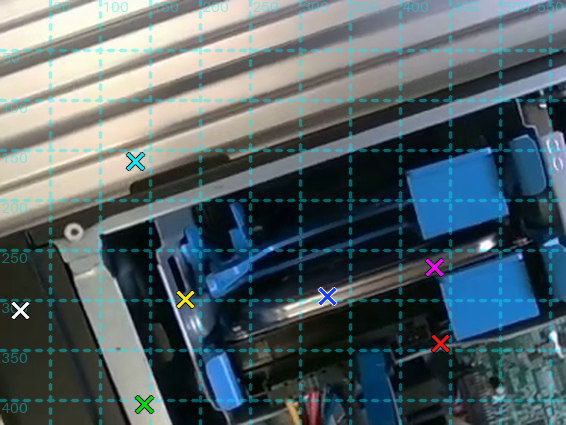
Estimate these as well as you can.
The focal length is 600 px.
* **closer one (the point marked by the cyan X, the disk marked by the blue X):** the disk marked by the blue X
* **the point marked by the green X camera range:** 16.8 cm
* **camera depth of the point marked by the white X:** 16.7 cm
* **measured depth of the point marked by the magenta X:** 17.7 cm
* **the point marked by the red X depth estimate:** 18.3 cm
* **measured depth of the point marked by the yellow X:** 18.8 cm
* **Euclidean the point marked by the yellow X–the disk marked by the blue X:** 4.4 cm
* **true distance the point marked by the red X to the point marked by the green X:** 9.0 cm
